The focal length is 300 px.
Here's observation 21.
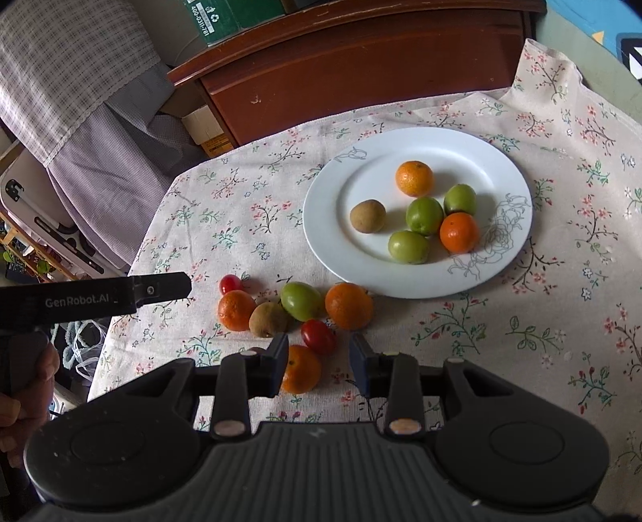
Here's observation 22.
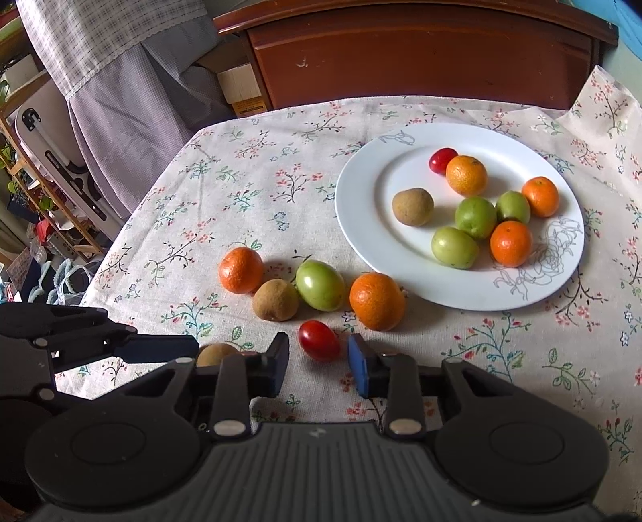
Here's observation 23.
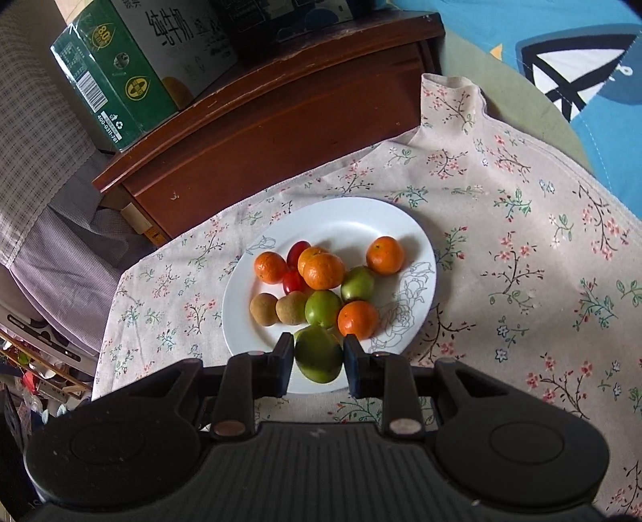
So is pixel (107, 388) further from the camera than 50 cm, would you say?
nope

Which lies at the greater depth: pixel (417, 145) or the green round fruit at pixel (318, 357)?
pixel (417, 145)

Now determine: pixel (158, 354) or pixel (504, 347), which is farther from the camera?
pixel (158, 354)

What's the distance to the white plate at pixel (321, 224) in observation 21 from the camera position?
25.6 cm

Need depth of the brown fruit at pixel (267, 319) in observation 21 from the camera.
21.2 cm

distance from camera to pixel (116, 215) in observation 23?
52.0 cm

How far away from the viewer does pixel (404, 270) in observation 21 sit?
20.8 cm

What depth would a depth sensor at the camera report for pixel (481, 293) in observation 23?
20.6 cm

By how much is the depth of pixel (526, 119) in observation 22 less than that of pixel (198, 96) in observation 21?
31.7 cm

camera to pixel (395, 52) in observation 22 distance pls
26.6 cm

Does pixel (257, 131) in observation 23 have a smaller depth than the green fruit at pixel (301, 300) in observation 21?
nope

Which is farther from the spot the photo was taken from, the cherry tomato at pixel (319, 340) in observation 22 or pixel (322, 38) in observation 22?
pixel (322, 38) in observation 22

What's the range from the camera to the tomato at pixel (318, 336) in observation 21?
19.4 cm

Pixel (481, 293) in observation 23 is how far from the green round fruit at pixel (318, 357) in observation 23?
15.0 cm

